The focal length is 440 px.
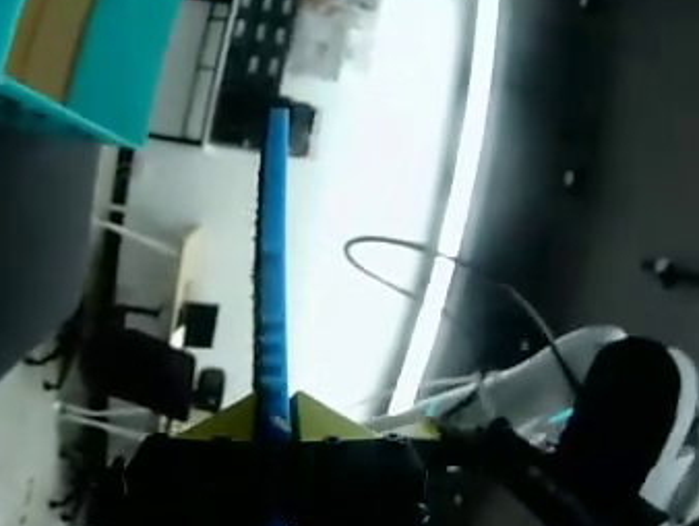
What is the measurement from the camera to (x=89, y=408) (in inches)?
111.14

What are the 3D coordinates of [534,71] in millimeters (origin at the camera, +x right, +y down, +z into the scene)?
(1509, -1452, 2995)

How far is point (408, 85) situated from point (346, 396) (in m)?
2.532

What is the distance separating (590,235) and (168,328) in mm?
2842

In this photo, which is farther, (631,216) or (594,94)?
(594,94)

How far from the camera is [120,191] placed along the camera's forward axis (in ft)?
9.151

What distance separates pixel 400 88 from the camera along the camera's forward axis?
309.5 centimetres

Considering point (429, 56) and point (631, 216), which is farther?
point (429, 56)

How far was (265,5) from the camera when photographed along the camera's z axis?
2393mm

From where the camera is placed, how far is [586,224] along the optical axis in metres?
2.772

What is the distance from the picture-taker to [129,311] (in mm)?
2270

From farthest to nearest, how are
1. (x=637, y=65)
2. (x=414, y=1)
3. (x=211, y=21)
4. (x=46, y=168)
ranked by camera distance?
(x=414, y=1) → (x=211, y=21) → (x=637, y=65) → (x=46, y=168)

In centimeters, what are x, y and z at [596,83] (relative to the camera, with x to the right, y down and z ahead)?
(189.2, -126.0, 268.6)

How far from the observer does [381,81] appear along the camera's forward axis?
3.045 m

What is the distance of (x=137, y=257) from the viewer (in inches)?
112.83

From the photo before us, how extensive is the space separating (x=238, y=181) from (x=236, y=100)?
0.618 metres

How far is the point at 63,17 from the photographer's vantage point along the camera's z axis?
0.438 meters

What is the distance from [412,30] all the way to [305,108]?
121.7 cm

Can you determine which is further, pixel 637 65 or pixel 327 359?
pixel 327 359

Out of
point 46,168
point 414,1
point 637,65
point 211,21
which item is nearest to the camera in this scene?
point 46,168

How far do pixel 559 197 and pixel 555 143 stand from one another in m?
0.430

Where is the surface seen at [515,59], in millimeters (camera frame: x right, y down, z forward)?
(1346, -1531, 2963)

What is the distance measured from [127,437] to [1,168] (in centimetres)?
331.5
